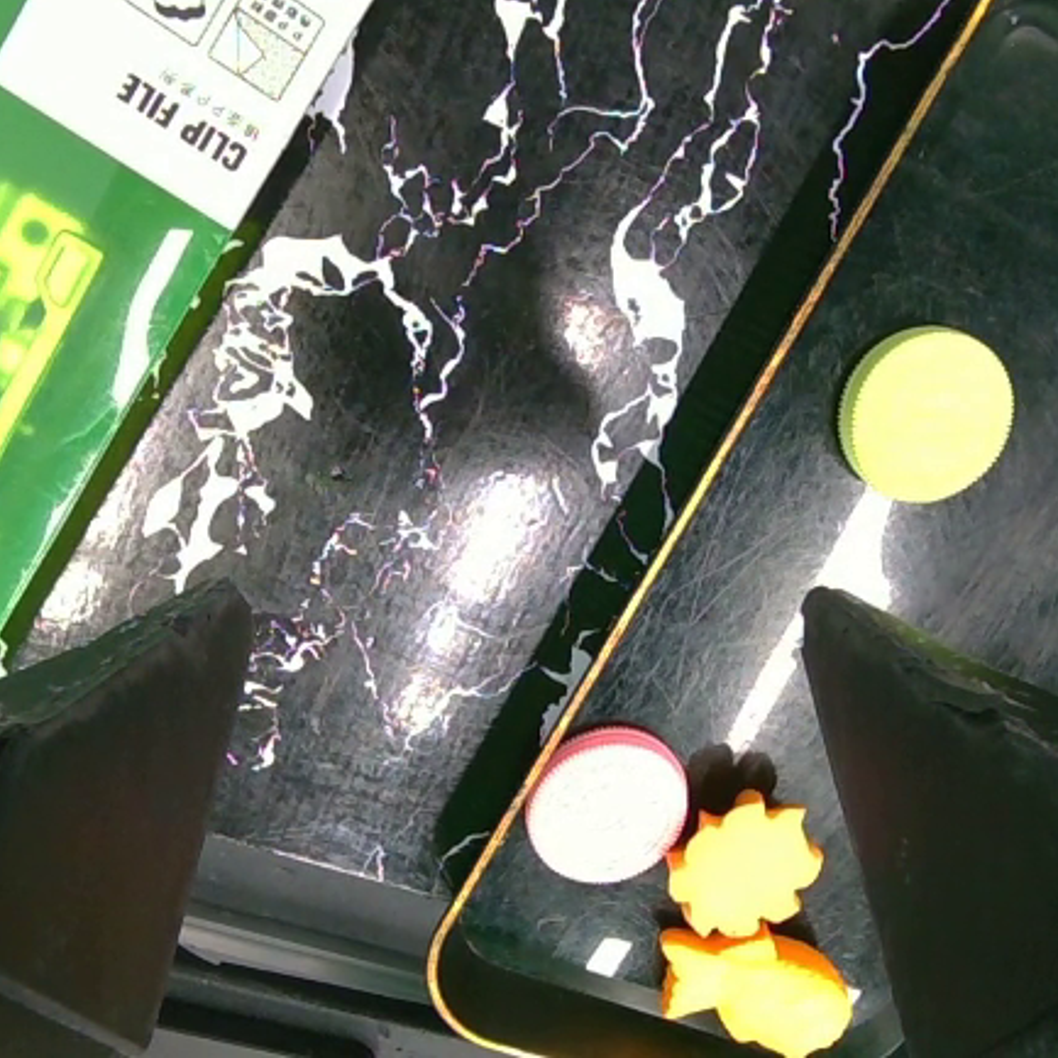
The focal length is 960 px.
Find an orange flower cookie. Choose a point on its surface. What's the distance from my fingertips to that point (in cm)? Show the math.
Where the fingertips would meet: pixel (531, 604), depth ≈ 14.9 cm
Orange flower cookie: pixel (739, 875), depth ≈ 26.0 cm
Forward = object depth − fingertip depth = 26.0 − 14.9 = 11.1 cm
Right of the fingertips ≈ 5.6 cm
Down from the fingertips ≈ 8.9 cm
Straight-line distance = √(forward² + right² + down²) = √(11.1² + 5.6² + 8.9²) = 15.3 cm
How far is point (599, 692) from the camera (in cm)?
25.5
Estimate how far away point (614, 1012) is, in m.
0.28
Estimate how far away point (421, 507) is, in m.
0.24
